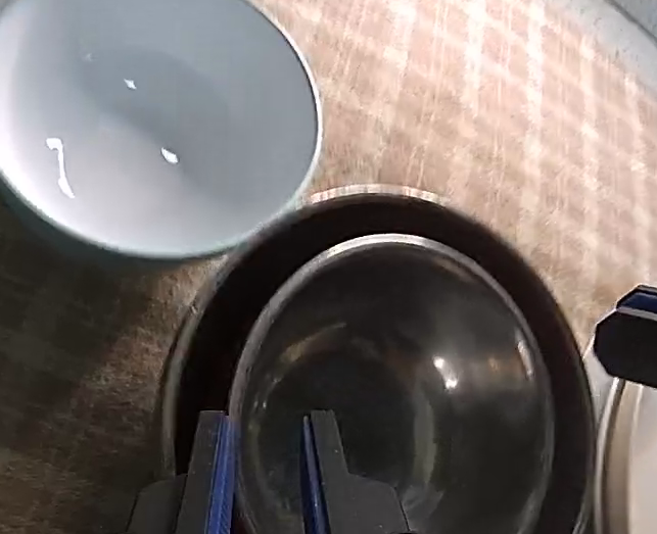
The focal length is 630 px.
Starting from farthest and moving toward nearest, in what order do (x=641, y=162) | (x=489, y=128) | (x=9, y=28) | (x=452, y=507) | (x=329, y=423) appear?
(x=641, y=162)
(x=489, y=128)
(x=452, y=507)
(x=9, y=28)
(x=329, y=423)

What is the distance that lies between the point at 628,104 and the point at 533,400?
31.0 cm

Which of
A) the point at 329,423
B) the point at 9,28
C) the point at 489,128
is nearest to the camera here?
the point at 329,423

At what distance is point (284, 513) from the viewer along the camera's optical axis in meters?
0.16

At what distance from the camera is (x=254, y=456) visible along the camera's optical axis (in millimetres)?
161

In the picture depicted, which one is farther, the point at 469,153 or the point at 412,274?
the point at 469,153

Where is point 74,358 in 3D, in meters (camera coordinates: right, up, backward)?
(-0.086, -0.032, -0.200)

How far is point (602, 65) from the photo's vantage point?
41.1 cm

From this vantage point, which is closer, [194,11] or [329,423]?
[329,423]

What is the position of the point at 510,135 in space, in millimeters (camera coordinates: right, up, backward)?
(101, 72, -331)

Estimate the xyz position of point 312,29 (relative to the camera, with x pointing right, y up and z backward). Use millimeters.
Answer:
(-6, 116, -291)

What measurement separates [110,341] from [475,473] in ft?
0.43

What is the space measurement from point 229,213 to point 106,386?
2.87 inches

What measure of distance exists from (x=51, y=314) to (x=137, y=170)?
0.06 meters

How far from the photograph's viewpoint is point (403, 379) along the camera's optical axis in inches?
7.74

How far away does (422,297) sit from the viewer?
192mm

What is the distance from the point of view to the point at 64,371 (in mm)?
198

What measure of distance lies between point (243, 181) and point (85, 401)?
0.09 m

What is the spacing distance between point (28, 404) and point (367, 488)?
0.14 meters

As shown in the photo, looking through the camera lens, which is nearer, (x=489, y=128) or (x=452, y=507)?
(x=452, y=507)

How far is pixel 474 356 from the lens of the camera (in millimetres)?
198

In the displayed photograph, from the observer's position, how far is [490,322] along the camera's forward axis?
19.6 centimetres

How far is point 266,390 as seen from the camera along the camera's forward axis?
0.17 meters
